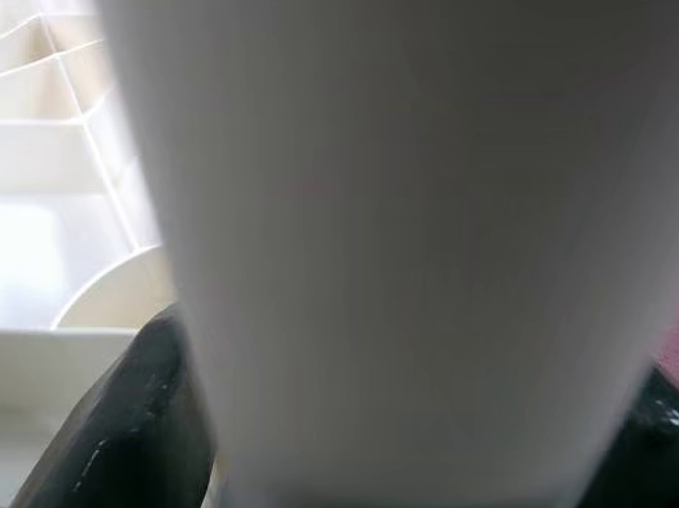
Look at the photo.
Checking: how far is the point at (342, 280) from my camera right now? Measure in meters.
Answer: approximately 0.056 meters
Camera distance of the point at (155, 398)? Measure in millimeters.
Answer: approximately 64 millimeters
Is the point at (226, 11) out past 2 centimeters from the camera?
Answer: yes
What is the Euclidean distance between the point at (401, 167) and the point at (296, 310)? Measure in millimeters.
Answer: approximately 20 millimeters
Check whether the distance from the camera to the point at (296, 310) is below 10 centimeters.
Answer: yes
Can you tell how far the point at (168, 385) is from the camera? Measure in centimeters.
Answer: approximately 6.6 centimeters
